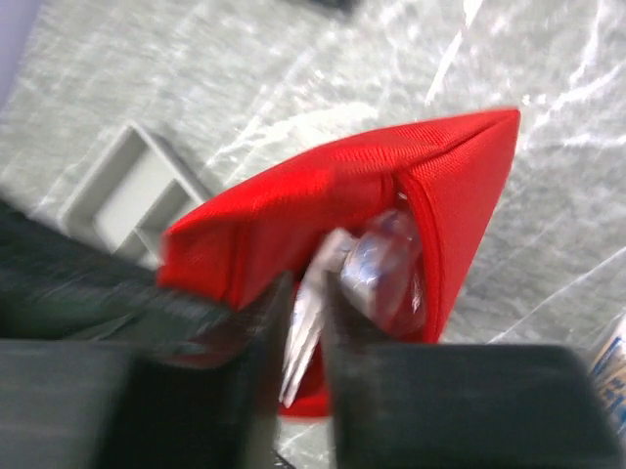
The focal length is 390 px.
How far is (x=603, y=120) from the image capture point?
0.272m

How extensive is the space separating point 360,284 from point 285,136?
0.242 m

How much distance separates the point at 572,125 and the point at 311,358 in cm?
25.7

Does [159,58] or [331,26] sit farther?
[159,58]

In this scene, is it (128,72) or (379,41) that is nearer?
(379,41)

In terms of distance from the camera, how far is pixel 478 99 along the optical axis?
0.302 m

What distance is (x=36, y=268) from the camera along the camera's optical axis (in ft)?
0.381

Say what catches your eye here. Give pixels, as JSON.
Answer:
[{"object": "thin clear packet", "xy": [301, 342]}, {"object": "pouch", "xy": [323, 195]}]

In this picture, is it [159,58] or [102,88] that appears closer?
[159,58]

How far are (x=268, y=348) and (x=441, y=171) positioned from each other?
0.075m

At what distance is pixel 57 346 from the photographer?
0.113 feet

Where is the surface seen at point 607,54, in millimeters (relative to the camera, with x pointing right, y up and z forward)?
(207, 128, 273)

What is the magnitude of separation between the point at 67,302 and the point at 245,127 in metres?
0.282

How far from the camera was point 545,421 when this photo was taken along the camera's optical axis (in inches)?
1.17

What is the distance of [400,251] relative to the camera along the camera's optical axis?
0.155 m

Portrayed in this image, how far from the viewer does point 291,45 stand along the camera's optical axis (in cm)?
36.1

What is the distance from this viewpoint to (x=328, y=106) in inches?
13.59

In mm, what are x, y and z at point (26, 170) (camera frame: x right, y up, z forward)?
(-371, 78, 481)
